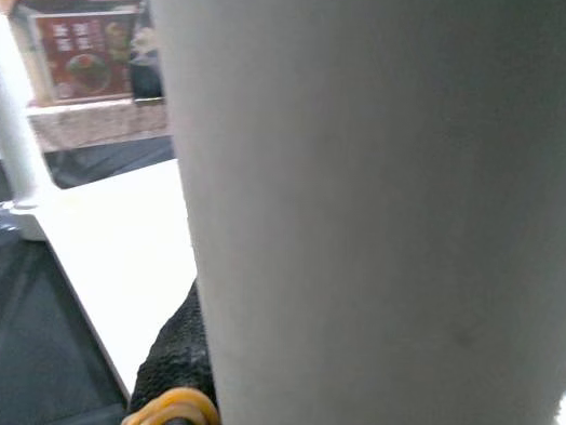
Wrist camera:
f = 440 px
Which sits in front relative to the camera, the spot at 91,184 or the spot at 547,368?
spot at 547,368
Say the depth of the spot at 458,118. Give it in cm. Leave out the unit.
4.5
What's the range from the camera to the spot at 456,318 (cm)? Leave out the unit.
5.0
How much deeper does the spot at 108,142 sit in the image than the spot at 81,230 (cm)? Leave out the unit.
63.8
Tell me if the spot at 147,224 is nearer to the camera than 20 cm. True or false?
False.
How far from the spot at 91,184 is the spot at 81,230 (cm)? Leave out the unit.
9.7
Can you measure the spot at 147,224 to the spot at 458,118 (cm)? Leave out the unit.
37.5
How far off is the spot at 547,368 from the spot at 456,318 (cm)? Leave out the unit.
1.6
